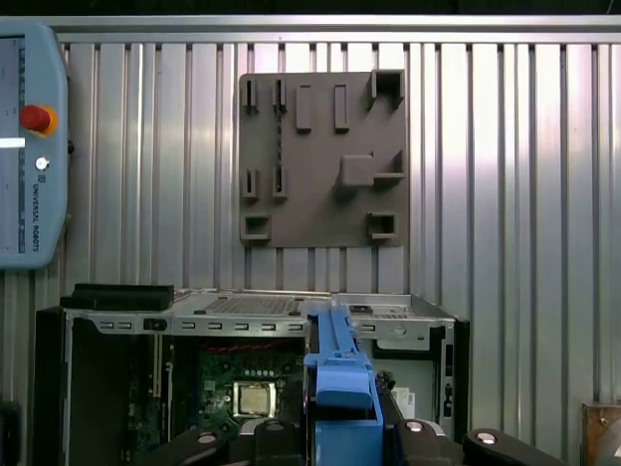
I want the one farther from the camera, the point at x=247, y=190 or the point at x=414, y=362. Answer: The point at x=247, y=190
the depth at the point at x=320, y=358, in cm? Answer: 15.1cm
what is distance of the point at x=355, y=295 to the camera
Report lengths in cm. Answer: 47.9cm
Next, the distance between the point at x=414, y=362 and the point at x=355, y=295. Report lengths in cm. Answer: 15.3cm
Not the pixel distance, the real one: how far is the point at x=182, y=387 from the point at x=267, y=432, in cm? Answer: 36.6cm
